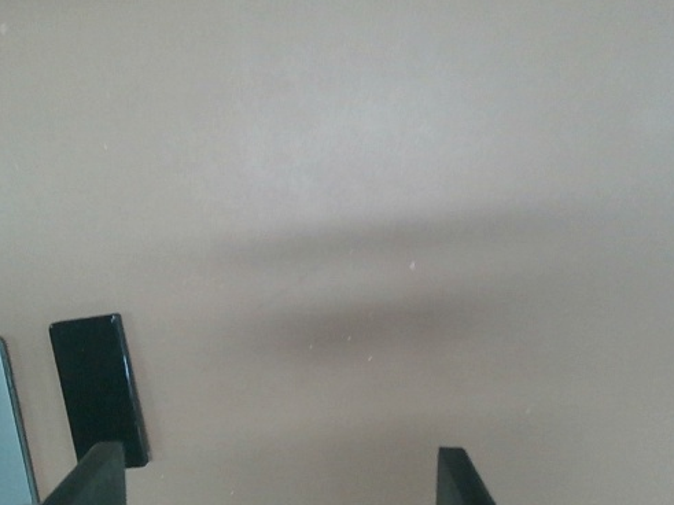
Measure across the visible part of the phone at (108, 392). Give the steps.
Actual size ≈ 7.5 cm
Edges: (65, 402), (135, 386)
Apparent size = sqrt((135 - 65)^2 + (402 - 386)^2) = 72 px
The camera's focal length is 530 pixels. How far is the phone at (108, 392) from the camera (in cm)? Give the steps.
Distance = focal length * actual size / apparent size = 530 * 7.5 / 72 = 55.2 cm
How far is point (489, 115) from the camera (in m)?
0.474
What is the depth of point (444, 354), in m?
0.509
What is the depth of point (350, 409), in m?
0.522
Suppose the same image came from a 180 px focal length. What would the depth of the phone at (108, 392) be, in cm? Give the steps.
Distance = focal length * actual size / apparent size = 180 * 7.5 / 72 = 18.8 cm
